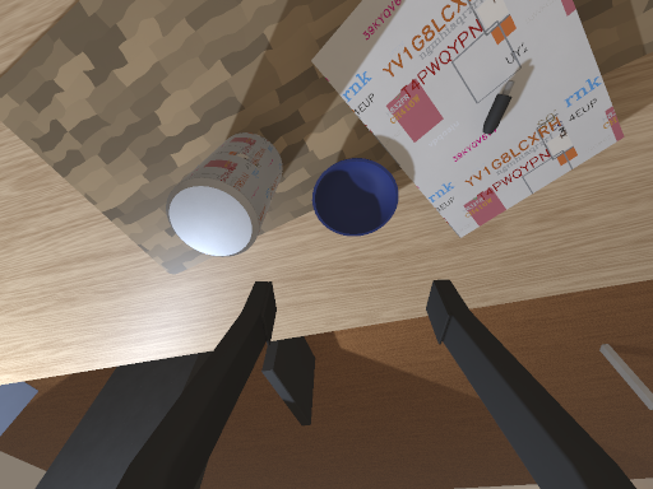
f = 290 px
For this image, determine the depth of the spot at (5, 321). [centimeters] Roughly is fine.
I'd say 48 cm.

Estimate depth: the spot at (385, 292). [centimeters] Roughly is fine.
About 41 cm from the camera.

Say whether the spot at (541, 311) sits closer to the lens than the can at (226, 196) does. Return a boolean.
False

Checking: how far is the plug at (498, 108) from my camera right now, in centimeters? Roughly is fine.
I'd say 24 cm.

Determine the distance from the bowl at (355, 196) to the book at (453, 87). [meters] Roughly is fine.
I get 0.13 m.

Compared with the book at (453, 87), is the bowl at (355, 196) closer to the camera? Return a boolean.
False

